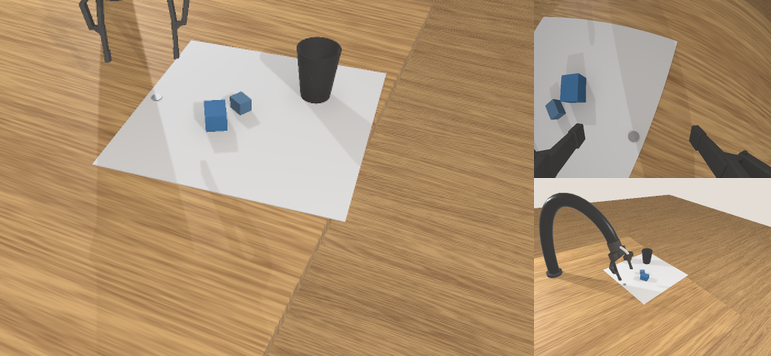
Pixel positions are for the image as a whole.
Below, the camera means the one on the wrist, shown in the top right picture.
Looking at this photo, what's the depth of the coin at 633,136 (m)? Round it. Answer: Maybe 0.20 m.
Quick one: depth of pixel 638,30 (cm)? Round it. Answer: Depth: 24 cm.
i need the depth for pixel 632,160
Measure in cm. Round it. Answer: The depth is 19 cm.
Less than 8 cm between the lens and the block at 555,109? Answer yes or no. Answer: No.
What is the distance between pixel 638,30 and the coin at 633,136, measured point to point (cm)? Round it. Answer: 21 cm
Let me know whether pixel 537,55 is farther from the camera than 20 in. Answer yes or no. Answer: No.
